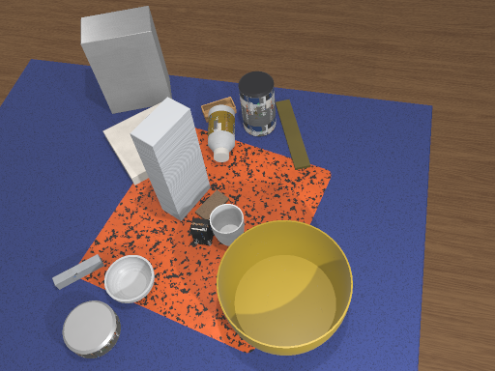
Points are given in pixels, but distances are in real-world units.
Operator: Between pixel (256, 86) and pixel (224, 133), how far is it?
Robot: around 10.8 cm
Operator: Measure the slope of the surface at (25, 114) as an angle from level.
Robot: around 0 deg
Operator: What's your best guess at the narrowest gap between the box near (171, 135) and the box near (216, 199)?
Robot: around 1.1 cm
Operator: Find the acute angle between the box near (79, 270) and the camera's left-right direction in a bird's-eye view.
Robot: around 30 deg
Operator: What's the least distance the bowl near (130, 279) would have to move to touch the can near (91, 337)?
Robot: around 1.3 cm
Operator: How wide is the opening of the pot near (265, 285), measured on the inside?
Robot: around 19.5 cm
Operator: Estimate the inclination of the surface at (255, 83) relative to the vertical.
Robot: around 90 deg
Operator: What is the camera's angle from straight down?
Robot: around 33 deg
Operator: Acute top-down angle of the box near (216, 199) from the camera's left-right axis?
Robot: around 49 deg
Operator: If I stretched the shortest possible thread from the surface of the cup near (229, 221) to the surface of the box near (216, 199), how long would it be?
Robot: around 2.6 cm
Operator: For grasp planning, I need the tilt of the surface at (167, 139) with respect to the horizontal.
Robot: around 89 deg
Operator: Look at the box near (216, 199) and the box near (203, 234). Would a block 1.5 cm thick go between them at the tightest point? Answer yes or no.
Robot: yes
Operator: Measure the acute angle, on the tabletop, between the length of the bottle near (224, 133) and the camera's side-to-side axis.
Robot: around 89 deg
